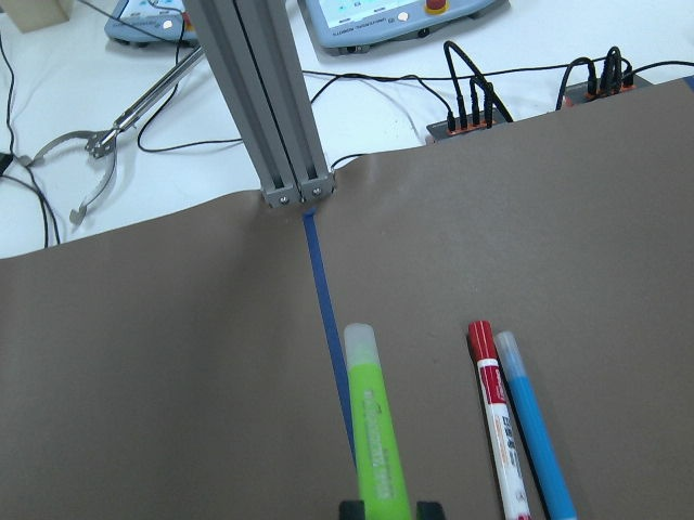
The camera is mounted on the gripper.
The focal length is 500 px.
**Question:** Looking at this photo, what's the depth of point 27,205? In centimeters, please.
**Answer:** Estimated at 68.9 cm.

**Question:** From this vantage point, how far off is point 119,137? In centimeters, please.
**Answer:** It's roughly 73.5 cm from the lens.

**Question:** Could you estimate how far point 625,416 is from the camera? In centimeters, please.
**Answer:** The depth is 35.0 cm.

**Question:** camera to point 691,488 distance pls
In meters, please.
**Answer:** It's about 0.322 m away.

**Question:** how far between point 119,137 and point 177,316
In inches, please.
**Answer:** Just about 16.4 in.

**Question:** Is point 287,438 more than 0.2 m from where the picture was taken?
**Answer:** Yes

